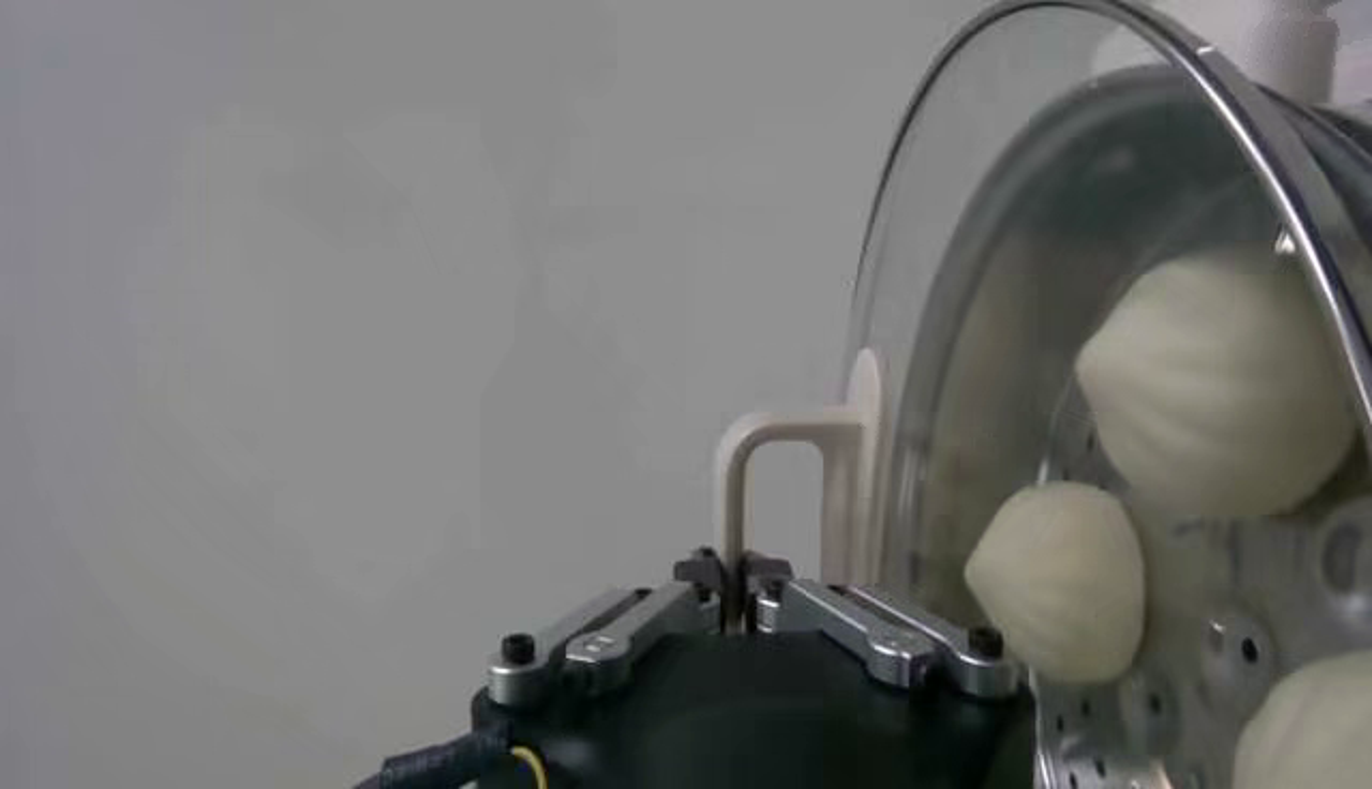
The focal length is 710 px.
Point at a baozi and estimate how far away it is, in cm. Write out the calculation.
Location: (1223, 374)
Endpoints: (1170, 263), (1261, 515)
Span in pixels = √((1261 − 1170)² + (515 − 263)²) = 268 px
Real span ≈ 7.3 cm
Distance = focal length × real span ÷ span in pixels = 710 × 7.3 ÷ 268 = 19.3 cm
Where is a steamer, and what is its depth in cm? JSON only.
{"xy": [1263, 642], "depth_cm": 19.9}
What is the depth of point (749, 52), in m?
0.52
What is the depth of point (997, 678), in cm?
12.7
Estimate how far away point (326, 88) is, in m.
0.54
